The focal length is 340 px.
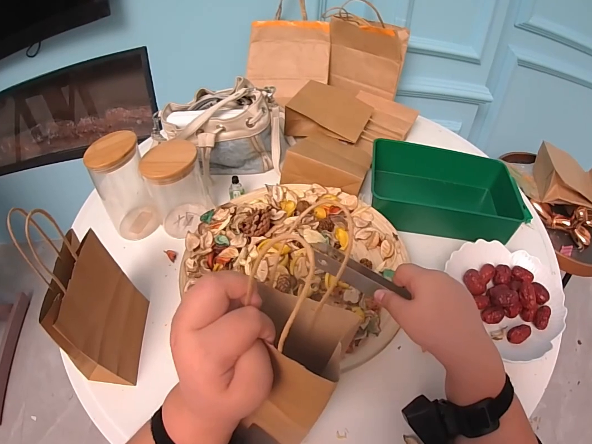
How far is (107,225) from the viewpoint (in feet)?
1.738

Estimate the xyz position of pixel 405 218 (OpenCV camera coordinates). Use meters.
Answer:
(0.165, -0.007, 0.501)

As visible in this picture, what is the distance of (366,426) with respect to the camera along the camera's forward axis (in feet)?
1.043

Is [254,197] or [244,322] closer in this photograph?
[244,322]

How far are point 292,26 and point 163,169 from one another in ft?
1.831

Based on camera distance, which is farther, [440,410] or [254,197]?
[254,197]

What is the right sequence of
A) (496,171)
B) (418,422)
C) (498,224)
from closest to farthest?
(418,422) → (498,224) → (496,171)

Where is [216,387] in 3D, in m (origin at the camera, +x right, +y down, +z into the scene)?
(-0.050, 0.097, 0.185)

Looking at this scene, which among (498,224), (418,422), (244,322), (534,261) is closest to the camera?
(244,322)

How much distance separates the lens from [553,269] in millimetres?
450

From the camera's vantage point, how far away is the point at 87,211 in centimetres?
55.6

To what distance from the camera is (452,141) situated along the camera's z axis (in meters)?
0.701

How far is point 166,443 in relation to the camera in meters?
0.215

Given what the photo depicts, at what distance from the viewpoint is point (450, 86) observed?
0.790 metres

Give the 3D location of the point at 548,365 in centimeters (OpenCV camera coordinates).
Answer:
(33.8, 19.2, 34.1)

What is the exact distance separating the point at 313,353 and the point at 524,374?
297 millimetres

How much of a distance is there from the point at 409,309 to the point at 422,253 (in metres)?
0.204

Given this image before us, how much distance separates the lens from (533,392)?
0.321m

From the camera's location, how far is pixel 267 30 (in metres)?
0.779

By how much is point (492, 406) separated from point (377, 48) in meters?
0.695

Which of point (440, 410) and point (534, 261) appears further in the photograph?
point (534, 261)

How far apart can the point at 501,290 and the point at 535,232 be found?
0.700 ft

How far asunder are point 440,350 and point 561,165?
29.88 inches
